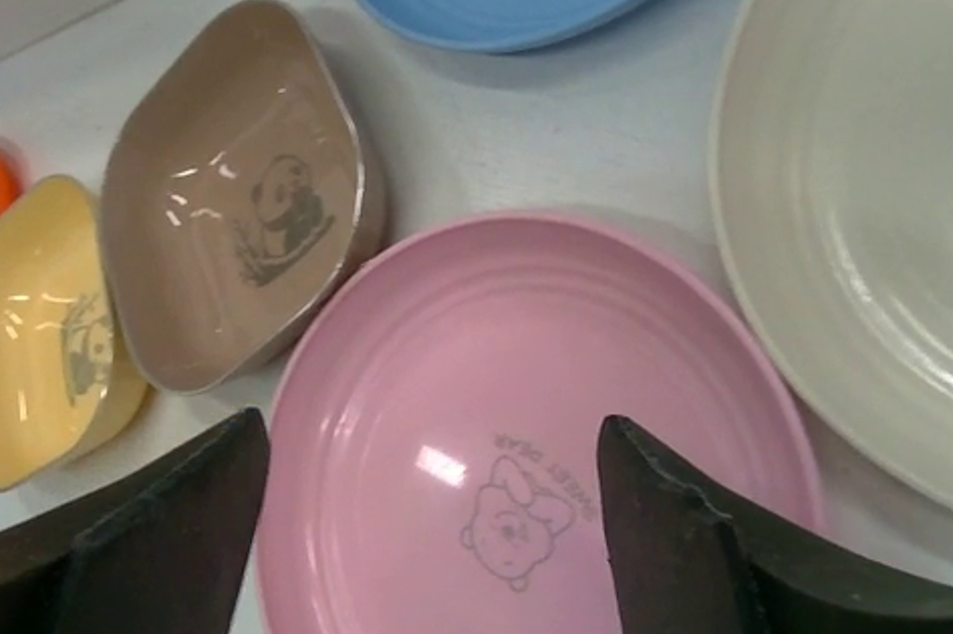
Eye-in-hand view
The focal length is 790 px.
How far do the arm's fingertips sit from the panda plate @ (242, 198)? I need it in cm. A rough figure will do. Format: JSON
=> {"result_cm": 24}
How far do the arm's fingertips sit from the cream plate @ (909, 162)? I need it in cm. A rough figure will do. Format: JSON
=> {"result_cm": 15}
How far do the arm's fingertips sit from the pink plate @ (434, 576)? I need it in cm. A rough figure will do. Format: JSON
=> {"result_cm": 14}
